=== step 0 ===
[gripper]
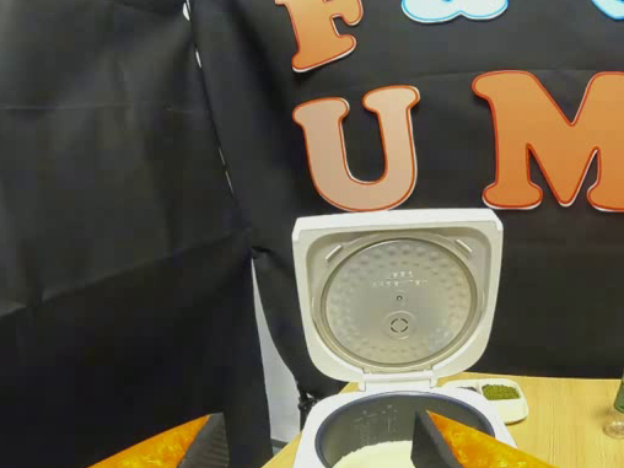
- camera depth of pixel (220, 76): 42.5 inches.
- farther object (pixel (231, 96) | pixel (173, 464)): Pixel (231, 96).
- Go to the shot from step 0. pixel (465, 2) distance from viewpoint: 26.2 inches.
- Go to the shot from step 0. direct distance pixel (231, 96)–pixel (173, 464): 44.6 inches.
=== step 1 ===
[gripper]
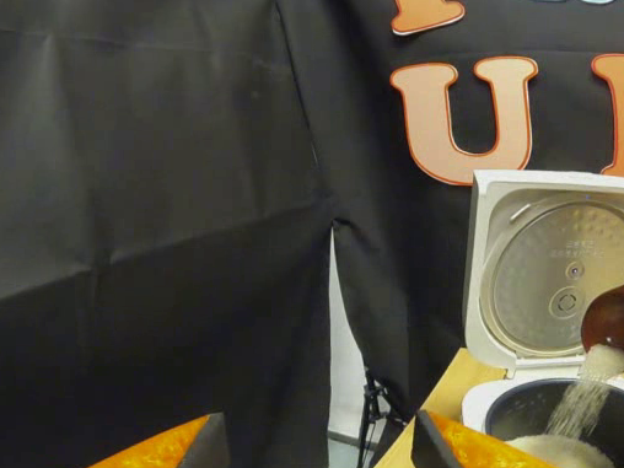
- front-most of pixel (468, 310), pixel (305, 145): Pixel (468, 310).
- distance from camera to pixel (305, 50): 38.6 inches.
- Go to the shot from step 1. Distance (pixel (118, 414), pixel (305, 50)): 41.6 inches.
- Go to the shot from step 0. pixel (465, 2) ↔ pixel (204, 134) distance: 30.7 inches.
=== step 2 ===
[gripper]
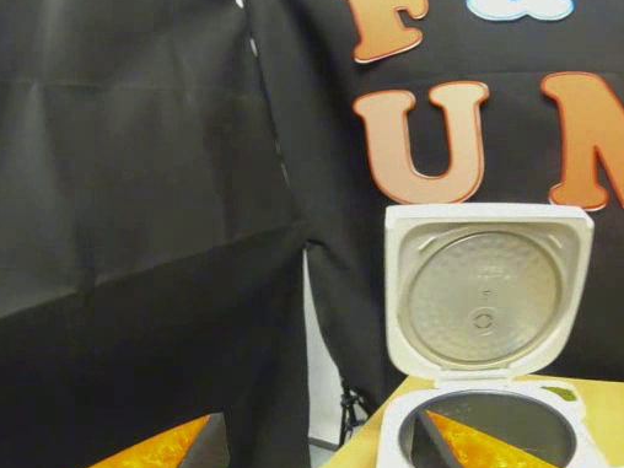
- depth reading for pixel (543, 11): 23.4 inches.
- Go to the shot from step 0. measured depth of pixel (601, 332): 24.4 inches.
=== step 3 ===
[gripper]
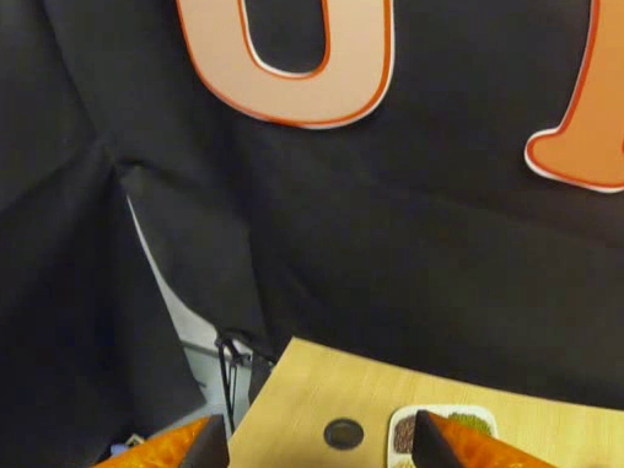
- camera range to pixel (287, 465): 17.3 inches.
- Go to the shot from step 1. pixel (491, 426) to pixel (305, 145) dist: 32.9 inches.
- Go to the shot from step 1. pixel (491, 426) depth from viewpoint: 12.6 inches.
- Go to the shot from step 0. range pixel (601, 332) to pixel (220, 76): 48.7 inches.
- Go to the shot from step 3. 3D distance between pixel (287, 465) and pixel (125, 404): 25.5 inches.
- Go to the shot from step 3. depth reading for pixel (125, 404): 33.9 inches.
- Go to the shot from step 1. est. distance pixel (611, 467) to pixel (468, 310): 12.0 inches.
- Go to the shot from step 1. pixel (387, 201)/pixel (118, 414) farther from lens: Pixel (387, 201).
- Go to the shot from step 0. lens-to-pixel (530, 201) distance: 26.5 inches.
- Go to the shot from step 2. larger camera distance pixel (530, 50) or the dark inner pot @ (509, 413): Pixel (530, 50).
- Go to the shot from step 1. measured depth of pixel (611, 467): 11.1 inches.
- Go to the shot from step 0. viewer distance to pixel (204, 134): 41.5 inches.
